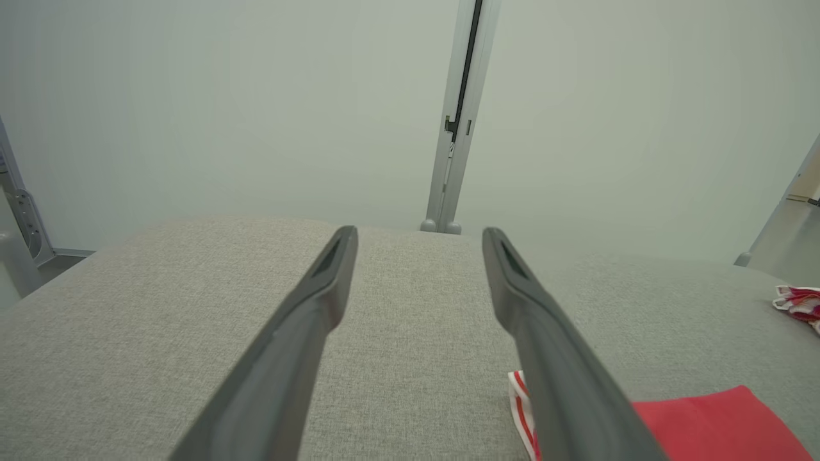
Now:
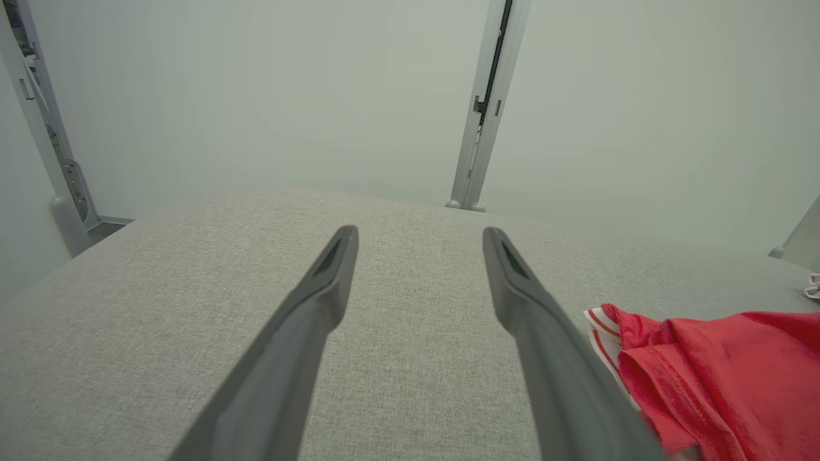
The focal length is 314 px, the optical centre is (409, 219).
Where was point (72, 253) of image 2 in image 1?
[21, 290]
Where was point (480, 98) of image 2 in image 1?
[451, 118]
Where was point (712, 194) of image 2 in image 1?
[679, 204]
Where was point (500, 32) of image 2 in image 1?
[468, 50]
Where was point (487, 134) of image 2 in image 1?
[459, 152]
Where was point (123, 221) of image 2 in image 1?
[82, 253]
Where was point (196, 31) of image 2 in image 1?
[155, 53]
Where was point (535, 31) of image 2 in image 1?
[500, 51]
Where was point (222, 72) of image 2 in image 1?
[183, 95]
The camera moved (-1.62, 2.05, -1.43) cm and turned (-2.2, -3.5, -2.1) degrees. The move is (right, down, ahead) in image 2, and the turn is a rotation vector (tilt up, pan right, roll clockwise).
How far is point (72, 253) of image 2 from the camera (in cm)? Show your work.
Match in image 1: (21, 290)
Lens distortion: too large to triangulate
Depth by eye ≈ 60.0 cm
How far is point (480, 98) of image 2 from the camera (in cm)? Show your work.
Match in image 1: (451, 118)
Lens distortion: small
Without the rotation = (451, 118) rotated by (2.2, 3.5, 2.1) degrees = (475, 105)
Disparity in y = 105 - 98 = 7 px, too small to triangulate
Depth by eye ≈ 71.8 cm
